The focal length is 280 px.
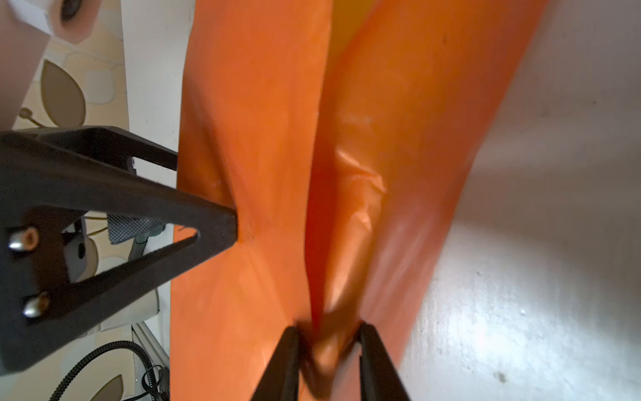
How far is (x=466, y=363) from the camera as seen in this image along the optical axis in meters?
0.133

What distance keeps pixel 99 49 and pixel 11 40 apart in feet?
1.825

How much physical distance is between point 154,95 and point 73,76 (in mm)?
244

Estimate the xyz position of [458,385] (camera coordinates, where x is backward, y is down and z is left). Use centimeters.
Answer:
(-13.6, 8.2, -6.6)

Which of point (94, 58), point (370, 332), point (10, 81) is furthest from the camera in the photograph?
point (94, 58)

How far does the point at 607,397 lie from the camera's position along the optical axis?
0.099 m

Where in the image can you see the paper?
[266,69]

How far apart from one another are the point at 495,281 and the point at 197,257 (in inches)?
5.28

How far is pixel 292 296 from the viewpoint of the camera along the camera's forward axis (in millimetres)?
107

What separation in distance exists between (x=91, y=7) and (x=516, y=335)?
0.222m

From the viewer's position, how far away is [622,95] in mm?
85

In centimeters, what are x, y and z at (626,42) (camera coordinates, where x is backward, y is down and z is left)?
(-8.3, -4.7, -9.7)

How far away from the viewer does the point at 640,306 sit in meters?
0.090

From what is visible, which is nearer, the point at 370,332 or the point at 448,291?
the point at 370,332

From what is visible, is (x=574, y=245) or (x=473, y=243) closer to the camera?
(x=574, y=245)

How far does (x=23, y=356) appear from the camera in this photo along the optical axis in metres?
0.112

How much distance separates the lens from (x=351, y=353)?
9.2 cm

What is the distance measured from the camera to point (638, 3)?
0.261ft
